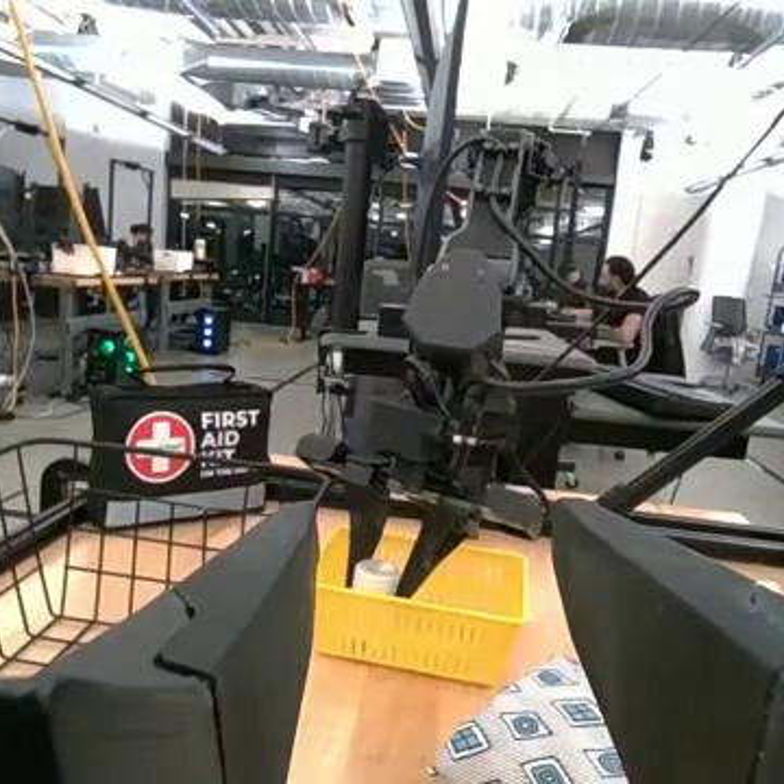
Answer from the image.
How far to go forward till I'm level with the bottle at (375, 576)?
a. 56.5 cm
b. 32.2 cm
b
